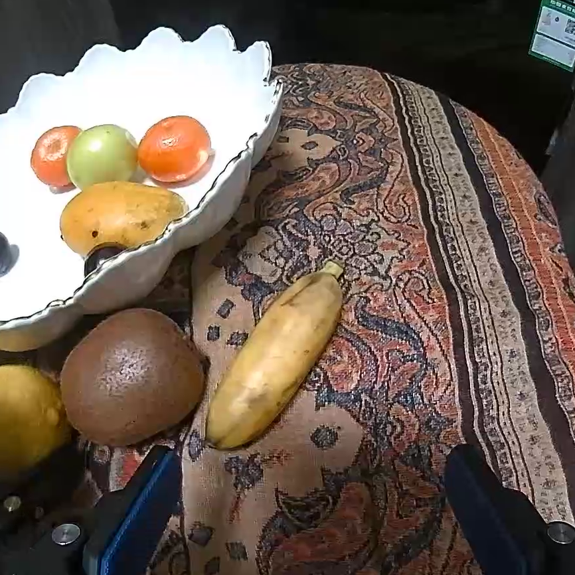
(1) How wide is the small banana where the fingers would close on it?
Solution: 0.03 metres.
(2) Tell me the distance between the yellow lemon at (12,415) and the small banana at (293,332).
Solution: 0.12 metres.
